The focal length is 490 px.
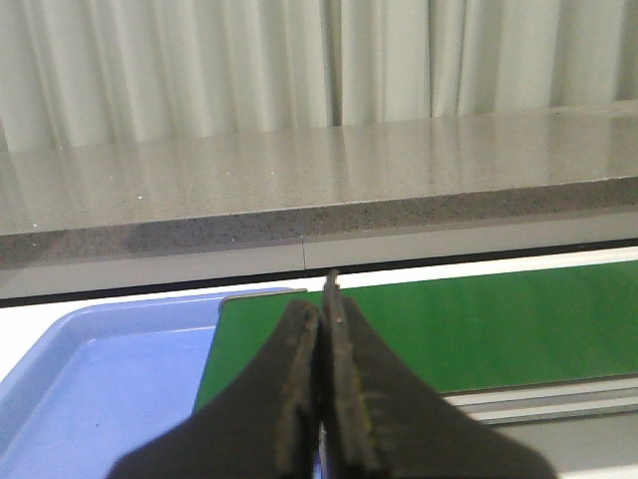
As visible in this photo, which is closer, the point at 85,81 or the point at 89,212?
the point at 89,212

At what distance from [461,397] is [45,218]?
1.860 feet

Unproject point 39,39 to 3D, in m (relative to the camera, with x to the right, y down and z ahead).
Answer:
(-0.625, -0.396, 1.098)

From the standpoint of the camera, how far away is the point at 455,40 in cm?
116.1

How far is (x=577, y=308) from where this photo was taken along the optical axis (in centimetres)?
37.4

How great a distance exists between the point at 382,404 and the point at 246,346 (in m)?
0.31

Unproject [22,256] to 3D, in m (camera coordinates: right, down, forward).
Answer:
(-0.361, 0.048, 0.598)

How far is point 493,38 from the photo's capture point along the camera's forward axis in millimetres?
1172

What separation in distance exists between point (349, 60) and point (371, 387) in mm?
1162

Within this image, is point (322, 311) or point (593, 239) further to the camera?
point (593, 239)

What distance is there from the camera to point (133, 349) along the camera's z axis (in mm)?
498

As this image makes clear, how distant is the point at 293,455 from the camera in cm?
6.5

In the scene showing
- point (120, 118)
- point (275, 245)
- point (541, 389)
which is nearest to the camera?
point (541, 389)

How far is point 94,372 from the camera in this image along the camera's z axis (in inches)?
18.34

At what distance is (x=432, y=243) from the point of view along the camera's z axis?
2.054 ft

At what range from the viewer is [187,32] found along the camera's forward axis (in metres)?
1.12

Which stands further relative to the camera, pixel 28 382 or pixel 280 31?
pixel 280 31

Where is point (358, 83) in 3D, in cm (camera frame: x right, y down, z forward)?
(9.3, -32.5, 118.9)

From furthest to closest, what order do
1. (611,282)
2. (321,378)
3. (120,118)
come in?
(120,118), (611,282), (321,378)

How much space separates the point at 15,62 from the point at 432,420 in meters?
1.31

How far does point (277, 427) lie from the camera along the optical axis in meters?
0.07

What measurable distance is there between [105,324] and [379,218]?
1.087 ft

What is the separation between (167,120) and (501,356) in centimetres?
105.5
